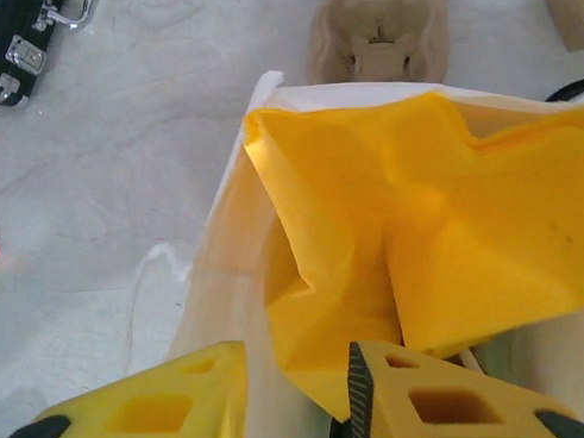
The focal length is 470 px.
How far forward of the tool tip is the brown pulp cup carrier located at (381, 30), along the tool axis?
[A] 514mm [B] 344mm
[B] 344mm
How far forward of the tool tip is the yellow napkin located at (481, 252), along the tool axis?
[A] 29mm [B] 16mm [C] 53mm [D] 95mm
[D] 95mm
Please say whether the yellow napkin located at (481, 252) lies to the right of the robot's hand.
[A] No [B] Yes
[B] Yes
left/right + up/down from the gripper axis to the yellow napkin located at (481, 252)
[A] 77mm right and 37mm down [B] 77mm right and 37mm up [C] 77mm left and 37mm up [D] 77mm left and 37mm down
[A] 77mm right and 37mm down
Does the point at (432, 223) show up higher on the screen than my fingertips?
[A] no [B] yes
[B] yes
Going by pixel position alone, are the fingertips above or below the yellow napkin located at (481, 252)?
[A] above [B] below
[B] below
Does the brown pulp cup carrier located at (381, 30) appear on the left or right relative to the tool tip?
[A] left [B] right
[B] right
